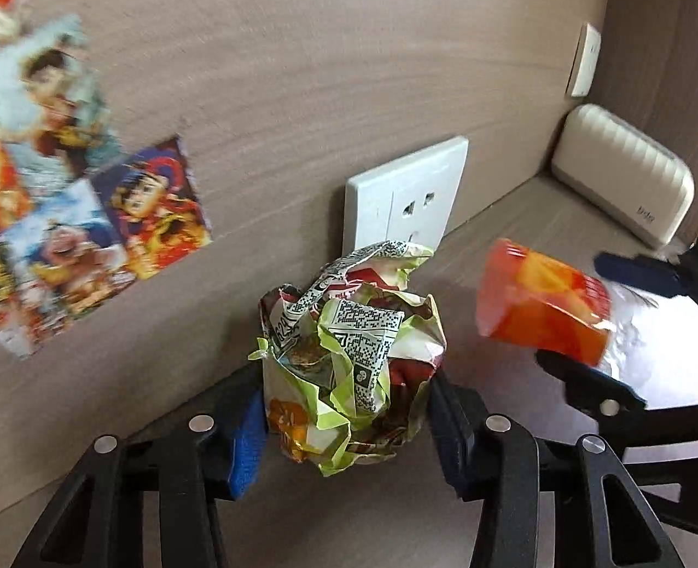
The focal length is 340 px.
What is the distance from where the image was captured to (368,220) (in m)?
0.139

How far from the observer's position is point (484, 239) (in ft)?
0.782

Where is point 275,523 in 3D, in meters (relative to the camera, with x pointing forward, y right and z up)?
(0.114, -0.030, -0.101)

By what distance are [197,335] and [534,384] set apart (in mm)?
171

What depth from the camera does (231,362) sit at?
152mm

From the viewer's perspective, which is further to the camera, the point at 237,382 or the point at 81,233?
the point at 237,382

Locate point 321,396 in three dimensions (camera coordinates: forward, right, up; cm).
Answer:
(8.9, -0.8, -3.1)

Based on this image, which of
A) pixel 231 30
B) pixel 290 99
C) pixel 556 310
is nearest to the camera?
pixel 231 30

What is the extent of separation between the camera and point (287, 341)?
96 millimetres

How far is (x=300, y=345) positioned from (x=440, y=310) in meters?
0.120

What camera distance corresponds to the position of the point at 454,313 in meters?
0.193

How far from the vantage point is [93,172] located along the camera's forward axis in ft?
0.204

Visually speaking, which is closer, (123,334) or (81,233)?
(81,233)

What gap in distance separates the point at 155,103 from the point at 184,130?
0.012 meters

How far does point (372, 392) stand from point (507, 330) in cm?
6.6

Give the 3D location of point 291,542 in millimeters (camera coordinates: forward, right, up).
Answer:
(109, -24, -108)

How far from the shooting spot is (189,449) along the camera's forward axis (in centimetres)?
6.4

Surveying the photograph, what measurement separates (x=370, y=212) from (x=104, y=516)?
13.4cm

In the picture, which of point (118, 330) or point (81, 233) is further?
point (118, 330)

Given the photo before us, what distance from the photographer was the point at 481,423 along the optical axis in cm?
7.6

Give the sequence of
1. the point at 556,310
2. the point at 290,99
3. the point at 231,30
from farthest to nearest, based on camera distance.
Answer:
1. the point at 556,310
2. the point at 290,99
3. the point at 231,30

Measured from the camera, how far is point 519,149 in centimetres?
23.8

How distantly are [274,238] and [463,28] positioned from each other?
0.125m
